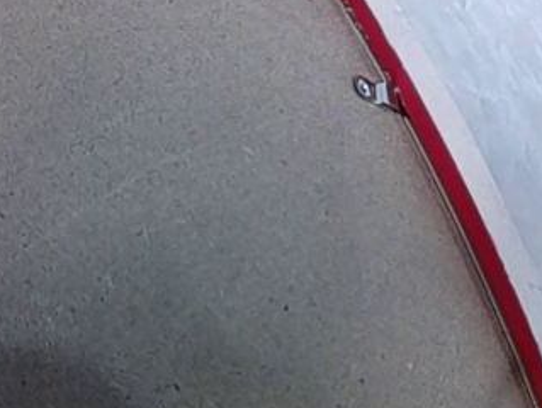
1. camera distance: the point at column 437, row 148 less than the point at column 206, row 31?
No
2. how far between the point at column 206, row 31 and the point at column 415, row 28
Measured point to point, the point at column 206, row 31 and the point at column 415, row 28 are 10.5 centimetres apart.
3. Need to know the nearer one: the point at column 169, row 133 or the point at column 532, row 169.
The nearer to the camera, of the point at column 169, row 133 and the point at column 532, row 169, is the point at column 169, row 133.
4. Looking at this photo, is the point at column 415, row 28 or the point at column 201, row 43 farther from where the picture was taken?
Ranking the point at column 415, row 28 and the point at column 201, row 43 by depth, the farther comes out as the point at column 415, row 28.
